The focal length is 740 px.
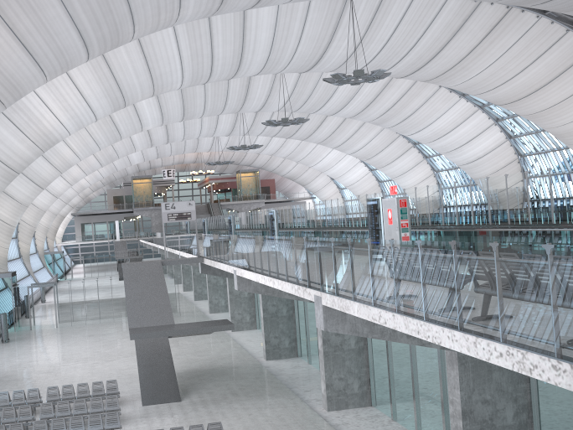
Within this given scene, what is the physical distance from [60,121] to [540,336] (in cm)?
4246

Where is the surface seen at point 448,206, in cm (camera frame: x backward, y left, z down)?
(-2294, -494, -25)

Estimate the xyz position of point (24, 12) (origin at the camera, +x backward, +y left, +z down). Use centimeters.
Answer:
(-2593, 927, -715)

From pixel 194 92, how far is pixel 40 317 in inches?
890

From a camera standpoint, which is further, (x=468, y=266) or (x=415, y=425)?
(x=415, y=425)

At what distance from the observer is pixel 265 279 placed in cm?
1968

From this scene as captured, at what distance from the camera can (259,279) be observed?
20.6m

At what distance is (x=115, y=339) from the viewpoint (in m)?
43.6

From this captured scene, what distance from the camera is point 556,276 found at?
6.86 m

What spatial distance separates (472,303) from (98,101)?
40850 mm

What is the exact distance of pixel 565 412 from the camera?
1447 cm

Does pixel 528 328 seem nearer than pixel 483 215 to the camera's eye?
Yes

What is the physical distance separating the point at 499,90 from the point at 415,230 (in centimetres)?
3636

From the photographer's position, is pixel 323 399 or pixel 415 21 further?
pixel 415 21

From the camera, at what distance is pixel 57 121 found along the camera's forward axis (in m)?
45.5

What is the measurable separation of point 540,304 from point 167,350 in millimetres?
25173

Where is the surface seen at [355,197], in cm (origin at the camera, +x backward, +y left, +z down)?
(-3131, -288, -73)

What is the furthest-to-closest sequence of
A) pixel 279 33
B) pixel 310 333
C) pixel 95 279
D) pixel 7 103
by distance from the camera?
pixel 95 279
pixel 279 33
pixel 310 333
pixel 7 103

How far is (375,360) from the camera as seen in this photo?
81.1 feet

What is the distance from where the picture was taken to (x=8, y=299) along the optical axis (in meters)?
50.4

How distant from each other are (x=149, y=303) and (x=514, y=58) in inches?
1322

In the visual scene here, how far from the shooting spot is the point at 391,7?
46.0 metres

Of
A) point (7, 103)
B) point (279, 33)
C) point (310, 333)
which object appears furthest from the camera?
point (279, 33)
